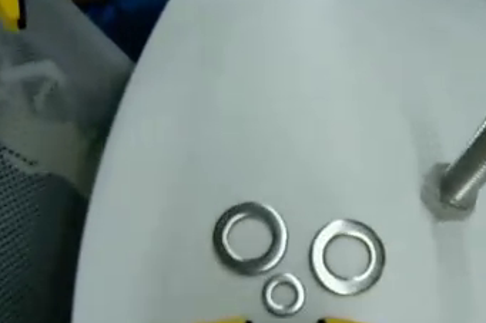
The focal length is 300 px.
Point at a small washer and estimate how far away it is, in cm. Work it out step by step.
Pixel: (282, 281)
Endpoints: (262, 295), (304, 295)
Apparent size = 304 - 262 = 42 px
True size ≈ 1.8 cm
Distance = focal length * true size / apparent size = 300 * 1.8 / 42 = 12.9 cm
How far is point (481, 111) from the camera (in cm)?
17.7
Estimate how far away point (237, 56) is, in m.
0.208
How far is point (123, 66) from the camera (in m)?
0.211
